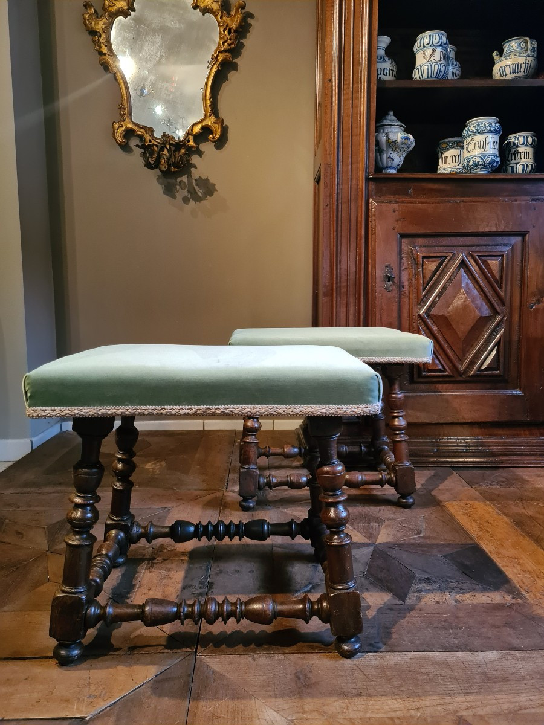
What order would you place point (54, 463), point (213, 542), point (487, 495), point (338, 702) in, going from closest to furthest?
point (338, 702)
point (213, 542)
point (487, 495)
point (54, 463)

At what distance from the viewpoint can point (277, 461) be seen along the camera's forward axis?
1771mm

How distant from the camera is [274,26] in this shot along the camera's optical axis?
205 cm

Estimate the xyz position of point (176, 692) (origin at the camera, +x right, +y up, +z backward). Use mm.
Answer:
(-142, -491, -678)

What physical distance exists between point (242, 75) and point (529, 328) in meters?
1.65

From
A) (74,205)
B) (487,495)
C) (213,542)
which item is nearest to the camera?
(213,542)

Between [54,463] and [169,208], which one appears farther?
[169,208]

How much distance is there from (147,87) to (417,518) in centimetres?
208

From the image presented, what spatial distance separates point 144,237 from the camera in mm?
2141

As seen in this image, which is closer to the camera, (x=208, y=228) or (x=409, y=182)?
(x=409, y=182)

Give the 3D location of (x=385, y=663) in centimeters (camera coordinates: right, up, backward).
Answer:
(18, -48, -73)

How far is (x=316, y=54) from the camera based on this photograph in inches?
80.3

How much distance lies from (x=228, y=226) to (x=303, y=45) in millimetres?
867

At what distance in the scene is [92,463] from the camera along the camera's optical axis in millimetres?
752

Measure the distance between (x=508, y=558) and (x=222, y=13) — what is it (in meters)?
2.33

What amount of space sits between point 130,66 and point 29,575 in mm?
2067

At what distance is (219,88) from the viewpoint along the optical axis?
207 centimetres

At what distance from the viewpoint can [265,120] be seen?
2.10 m

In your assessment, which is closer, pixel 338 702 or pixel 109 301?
pixel 338 702

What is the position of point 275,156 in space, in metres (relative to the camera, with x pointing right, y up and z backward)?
(0.02, 0.96, -2.12)

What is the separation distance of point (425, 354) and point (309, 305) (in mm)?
1013

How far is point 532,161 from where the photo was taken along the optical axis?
1763 mm

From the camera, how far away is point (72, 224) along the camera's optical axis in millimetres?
2127
